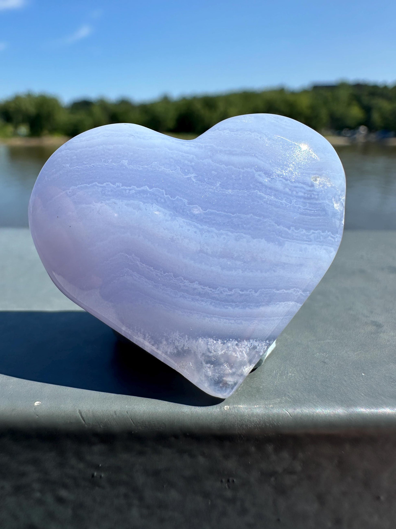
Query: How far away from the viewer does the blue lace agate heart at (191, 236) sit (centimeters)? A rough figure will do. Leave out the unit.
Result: 11
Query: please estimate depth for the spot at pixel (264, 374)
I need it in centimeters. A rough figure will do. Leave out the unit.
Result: 12
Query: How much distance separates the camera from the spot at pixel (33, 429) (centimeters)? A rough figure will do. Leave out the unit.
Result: 11
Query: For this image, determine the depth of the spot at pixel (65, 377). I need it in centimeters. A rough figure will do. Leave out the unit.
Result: 12
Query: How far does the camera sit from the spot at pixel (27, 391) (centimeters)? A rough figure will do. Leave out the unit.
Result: 12
